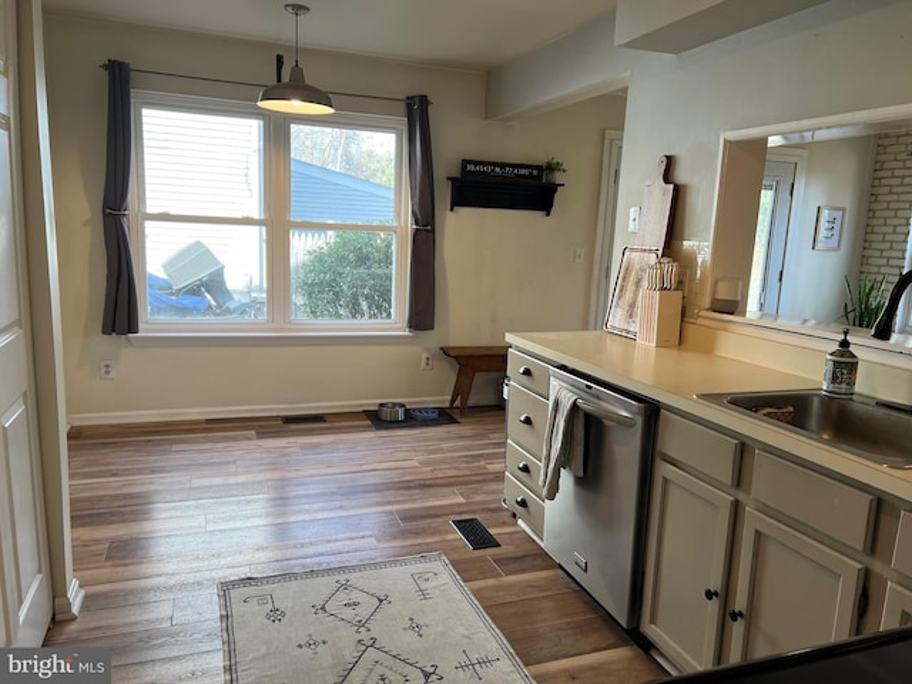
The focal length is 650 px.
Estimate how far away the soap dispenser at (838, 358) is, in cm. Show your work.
Edge pixels: (846, 328), (837, 396)
Physical span ≈ 20.1 cm
Span in pixels = √((846 − 837)² + (396 − 328)²) = 69 px
Distance = focal length × physical span / span in pixels = 650 × 20.1 / 69 = 189.3 cm
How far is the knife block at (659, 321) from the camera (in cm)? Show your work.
Edge pixels: (659, 290), (659, 347)
Physical span ≈ 23.7 cm
Span in pixels = 347 − 290 = 57 px
Distance = focal length × physical span / span in pixels = 650 × 23.7 / 57 = 270.3 cm
